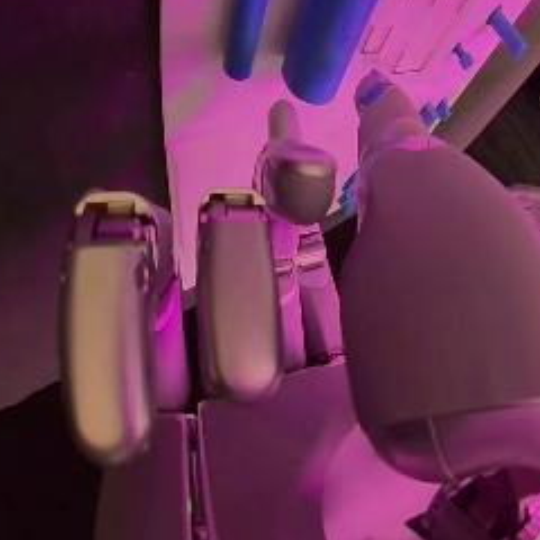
| depth to the cylinder at (x=331, y=19) | 9.8 cm. |
| camera range to point (x=196, y=109) | 14.5 cm. |
| point (x=160, y=12) depth (from camera) | 9.7 cm. |
| the peg at (x=248, y=5) depth | 9.4 cm. |
| point (x=248, y=37) or point (x=100, y=131) farther away | Point (x=100, y=131). |
| point (x=176, y=7) depth | 9.6 cm. |
